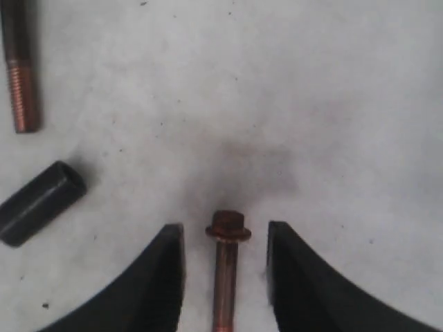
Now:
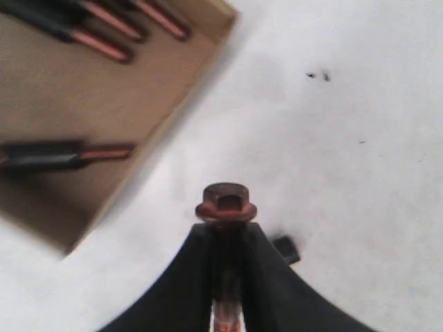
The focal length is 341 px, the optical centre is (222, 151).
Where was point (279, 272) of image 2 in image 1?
on the gripper
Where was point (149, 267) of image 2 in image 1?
out of view
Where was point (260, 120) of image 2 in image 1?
out of view
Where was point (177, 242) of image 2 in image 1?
out of view
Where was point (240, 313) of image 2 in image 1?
moved
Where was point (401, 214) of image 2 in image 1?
[213, 99]
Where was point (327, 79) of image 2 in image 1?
out of view
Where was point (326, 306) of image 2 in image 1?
on the gripper
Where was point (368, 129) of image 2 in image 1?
out of view
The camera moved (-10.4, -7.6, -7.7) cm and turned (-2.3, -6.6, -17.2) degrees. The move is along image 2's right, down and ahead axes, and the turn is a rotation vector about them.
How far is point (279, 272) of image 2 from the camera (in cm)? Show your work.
Match in image 1: it moves with the camera, so can't triangulate
Estimated depth ≈ 8.2 cm
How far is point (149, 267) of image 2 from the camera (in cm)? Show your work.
Match in image 1: out of view, so can't triangulate
Estimated depth ≈ 23.9 cm
